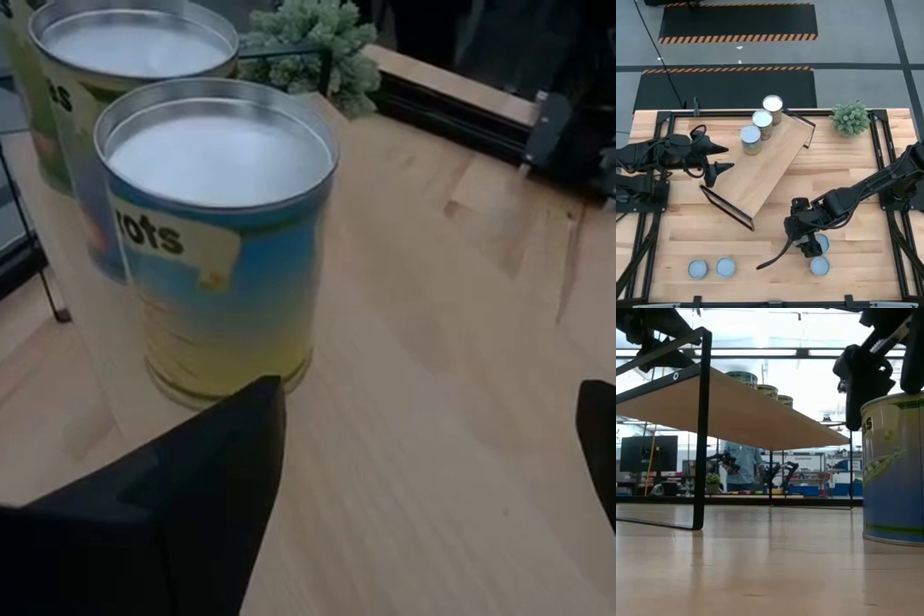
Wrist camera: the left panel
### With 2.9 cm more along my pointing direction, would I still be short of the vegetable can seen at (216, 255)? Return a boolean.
True

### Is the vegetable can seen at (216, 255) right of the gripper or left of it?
Left.

